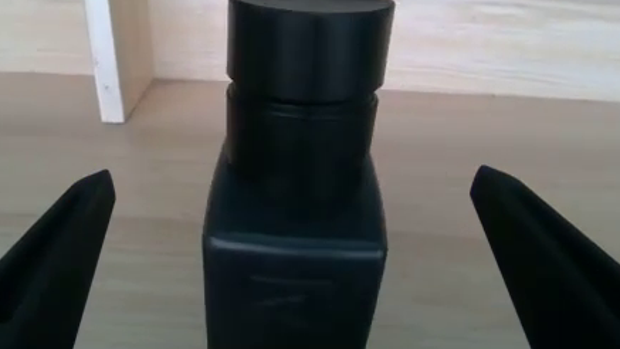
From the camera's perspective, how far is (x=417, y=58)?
0.433m

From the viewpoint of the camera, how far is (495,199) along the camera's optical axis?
0.386 feet

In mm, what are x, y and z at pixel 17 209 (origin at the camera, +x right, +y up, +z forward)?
(-167, -20, 247)

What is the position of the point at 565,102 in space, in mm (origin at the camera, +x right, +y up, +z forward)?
(228, 64, 447)

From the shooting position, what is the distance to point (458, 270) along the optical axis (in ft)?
0.782

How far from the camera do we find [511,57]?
43.8 cm

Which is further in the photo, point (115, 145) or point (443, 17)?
point (443, 17)

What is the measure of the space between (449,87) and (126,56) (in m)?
0.286

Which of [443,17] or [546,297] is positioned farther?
[443,17]

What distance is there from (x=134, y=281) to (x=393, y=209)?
0.499 feet

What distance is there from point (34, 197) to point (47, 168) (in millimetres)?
34

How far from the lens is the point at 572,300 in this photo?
0.088 metres

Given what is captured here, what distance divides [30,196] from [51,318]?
215 millimetres

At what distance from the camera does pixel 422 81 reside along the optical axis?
17.46 inches

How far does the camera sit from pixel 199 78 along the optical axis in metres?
0.431

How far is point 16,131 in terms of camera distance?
32.4 cm
